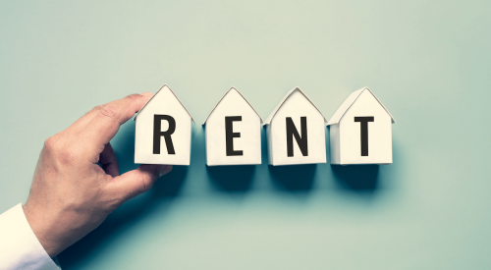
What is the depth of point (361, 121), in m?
0.45
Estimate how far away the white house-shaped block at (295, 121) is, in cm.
44.8
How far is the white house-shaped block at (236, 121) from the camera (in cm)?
44.4
